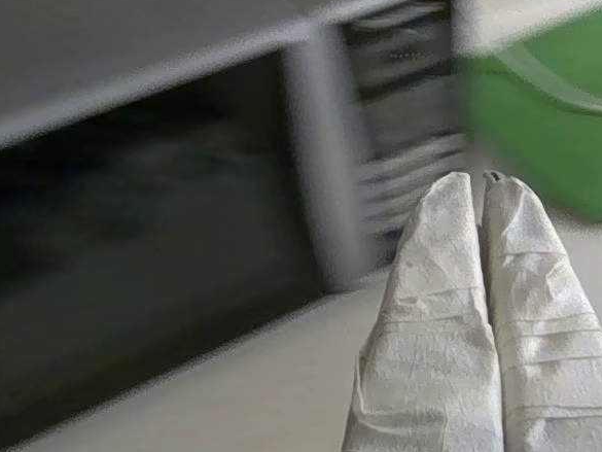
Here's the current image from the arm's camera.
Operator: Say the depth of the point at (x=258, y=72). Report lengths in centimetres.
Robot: 39.2 cm
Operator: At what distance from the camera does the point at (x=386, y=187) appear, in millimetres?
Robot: 486 mm
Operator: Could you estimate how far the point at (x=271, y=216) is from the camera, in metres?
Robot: 0.478 m
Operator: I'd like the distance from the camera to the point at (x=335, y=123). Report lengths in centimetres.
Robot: 41.3 cm
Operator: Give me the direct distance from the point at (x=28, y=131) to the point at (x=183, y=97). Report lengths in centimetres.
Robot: 8.0 cm
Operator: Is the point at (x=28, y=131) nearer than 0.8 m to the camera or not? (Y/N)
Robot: Y
